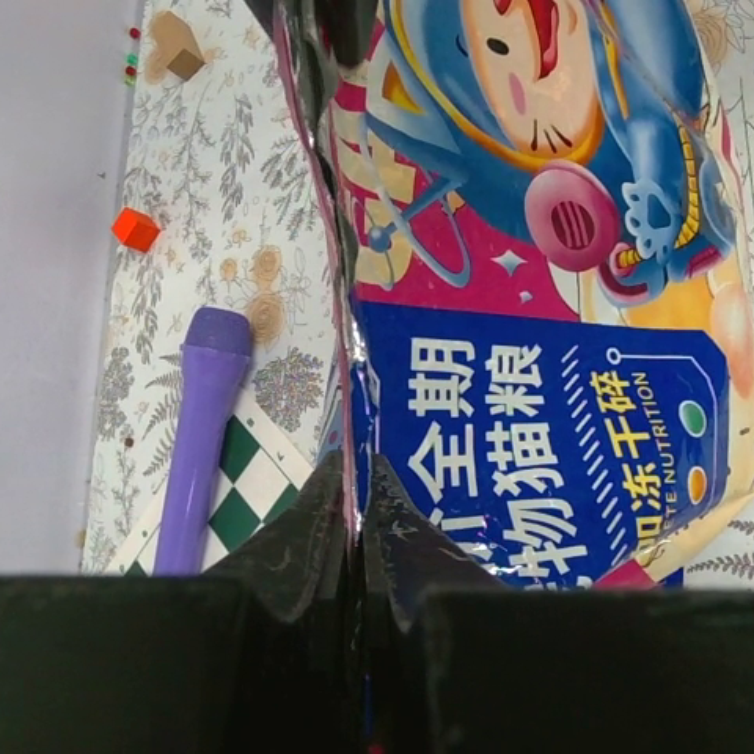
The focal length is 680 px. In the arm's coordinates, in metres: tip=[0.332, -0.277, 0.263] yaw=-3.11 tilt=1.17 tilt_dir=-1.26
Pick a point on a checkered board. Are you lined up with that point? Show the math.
Checkered board: at (263, 472)
Where the gripper would land if lowered vertically: (617, 504)
Error right in the picture ≈ -0.239 m
Error up in the picture ≈ 0.026 m
Picture right, in the arm's axes = (cos(yaw), sin(yaw)) = (cos(-3.11), sin(-3.11)) = (-1.000, -0.032)
Picture up, in the arm's axes = (-sin(yaw), cos(yaw)) = (0.032, -1.000)
Move = error right × picture right + error up × picture up = -0.239 × (-1.000, -0.032) + 0.026 × (0.032, -1.000) = (0.240, -0.018) m
Goal = tip + move = (0.332, -0.277) + (0.240, -0.018) = (0.572, -0.295) m
Distance to move = √(0.240² + (-0.018)²) = 0.241 m
Lined up (within 0.02 m)? 0.241 ≥ 0.02, so no
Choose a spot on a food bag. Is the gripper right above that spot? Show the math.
Food bag: at (517, 137)
Where the gripper would land if lowered vertically: (617, 504)
Error right in the picture ≈ 0.027 m, ignoring height (the point only appears left of the landing spot because of the viewpoint)
Error up in the picture ≈ 0.092 m
Picture right, in the arm's axes = (cos(yaw), sin(yaw)) = (cos(-3.11), sin(-3.11)) = (-1.000, -0.032)
Picture up, in the arm's axes = (-sin(yaw), cos(yaw)) = (0.032, -1.000)
Move = error right × picture right + error up × picture up = 0.027 × (-1.000, -0.032) + 0.092 × (0.032, -1.000) = (-0.024, -0.093) m
Goal = tip + move = (0.332, -0.277) + (-0.024, -0.093) = (0.308, -0.370) m
Distance to move = √((-0.024)² + (-0.093)²) = 0.096 m
Lined up (within 0.02 m)? 0.096 ≥ 0.02, so no
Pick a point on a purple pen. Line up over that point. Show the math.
Purple pen: at (217, 346)
Where the gripper would land if lowered vertically: (617, 504)
Error right in the picture ≈ -0.249 m
Error up in the picture ≈ 0.109 m
Picture right, in the arm's axes = (cos(yaw), sin(yaw)) = (cos(-3.11), sin(-3.11)) = (-1.000, -0.032)
Picture up, in the arm's axes = (-sin(yaw), cos(yaw)) = (0.032, -1.000)
Move = error right × picture right + error up × picture up = -0.249 × (-1.000, -0.032) + 0.109 × (0.032, -1.000) = (0.252, -0.101) m
Goal = tip + move = (0.332, -0.277) + (0.252, -0.101) = (0.584, -0.378) m
Distance to move = √(0.252² + (-0.101)²) = 0.271 m
Lined up before the move (within 0.02 m)? 0.271 ≥ 0.02, so no
